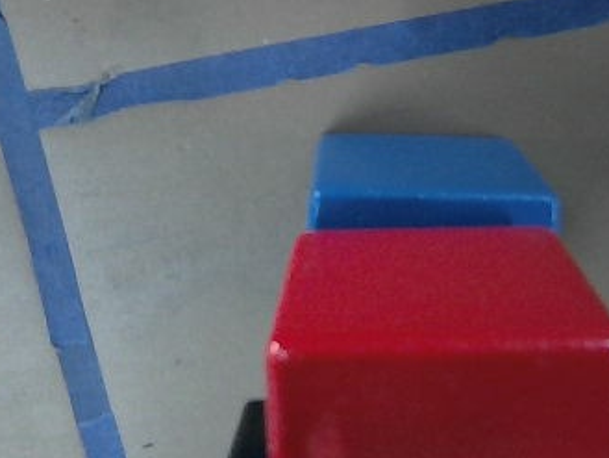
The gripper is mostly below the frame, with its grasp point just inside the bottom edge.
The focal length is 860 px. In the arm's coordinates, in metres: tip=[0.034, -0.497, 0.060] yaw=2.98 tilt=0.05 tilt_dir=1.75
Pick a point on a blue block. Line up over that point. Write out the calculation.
Blue block: at (378, 180)
Where the gripper would land: (431, 443)
Error right in the picture ~ -0.010 m
Error up in the picture ~ 0.046 m
Picture right, in the arm's axes = (cos(yaw), sin(yaw)) = (cos(2.98), sin(2.98)) = (-0.987, 0.161)
Picture up, in the arm's axes = (-sin(yaw), cos(yaw)) = (-0.161, -0.987)
Move = error right * picture right + error up * picture up = -0.010 * (-0.987, 0.161) + 0.046 * (-0.161, -0.987) = (0.002, -0.047) m
Target = tip + move = (0.034, -0.497) + (0.002, -0.047) = (0.036, -0.544) m
Distance to move = sqrt(0.002**2 + (-0.047)**2) = 0.047 m
Lined up before the move (within 0.02 m)? 0.047 >= 0.02, so no
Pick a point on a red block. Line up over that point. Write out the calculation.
Red block: at (448, 364)
Where the gripper would land: (431, 443)
Error right in the picture ~ -0.001 m
Error up in the picture ~ 0.031 m
Picture right, in the arm's axes = (cos(yaw), sin(yaw)) = (cos(2.98), sin(2.98)) = (-0.987, 0.161)
Picture up, in the arm's axes = (-sin(yaw), cos(yaw)) = (-0.161, -0.987)
Move = error right * picture right + error up * picture up = -0.001 * (-0.987, 0.161) + 0.031 * (-0.161, -0.987) = (-0.004, -0.031) m
Target = tip + move = (0.034, -0.497) + (-0.004, -0.031) = (0.030, -0.528) m
Distance to move = sqrt((-0.004)**2 + (-0.031)**2) = 0.031 m
Lined up before the move (within 0.02 m)? 0.031 >= 0.02, so no
